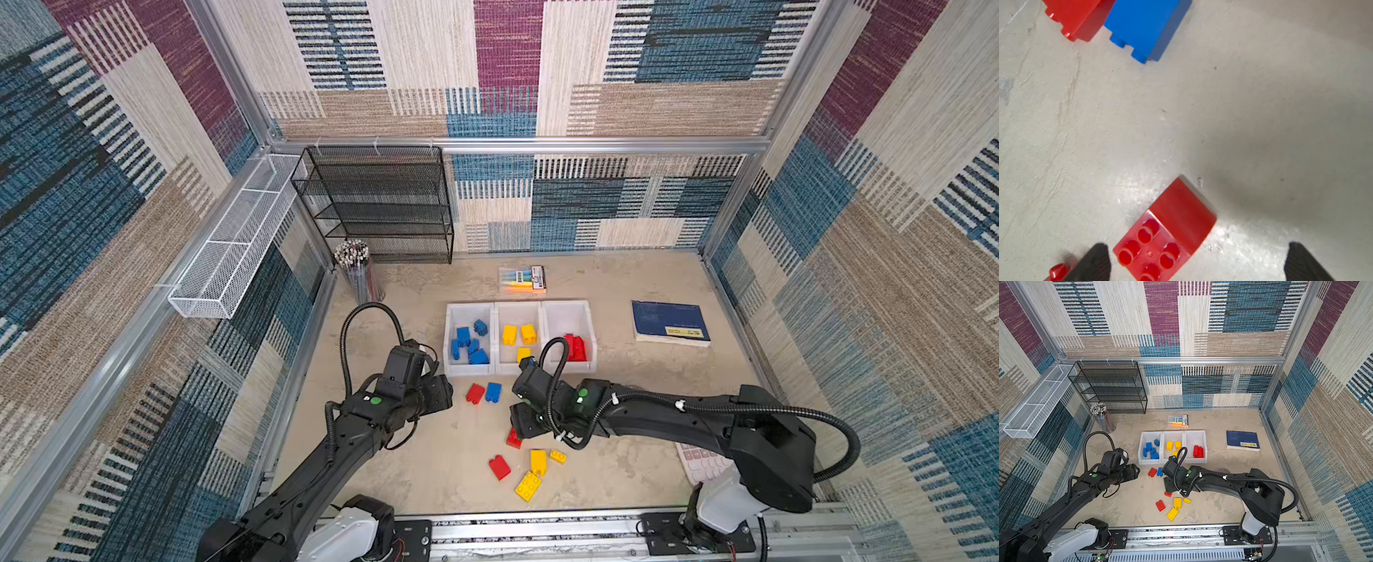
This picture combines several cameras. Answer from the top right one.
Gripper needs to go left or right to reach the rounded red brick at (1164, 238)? left
